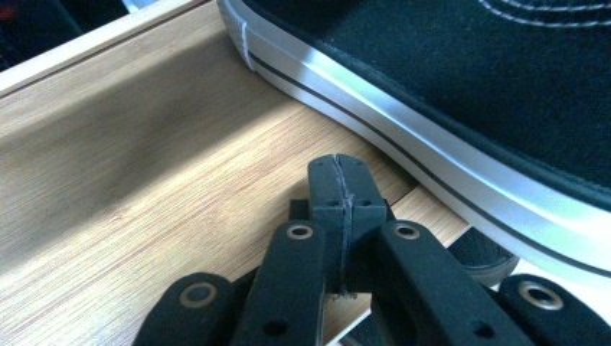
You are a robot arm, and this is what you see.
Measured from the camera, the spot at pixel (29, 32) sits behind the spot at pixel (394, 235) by 40 in.
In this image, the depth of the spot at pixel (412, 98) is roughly 4 in.
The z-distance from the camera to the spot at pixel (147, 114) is 6 in.
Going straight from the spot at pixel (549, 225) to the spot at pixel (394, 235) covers 2 in.
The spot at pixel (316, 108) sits 6 in from the camera.
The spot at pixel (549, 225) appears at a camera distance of 4 in.
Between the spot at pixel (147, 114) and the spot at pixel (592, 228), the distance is 7 in.
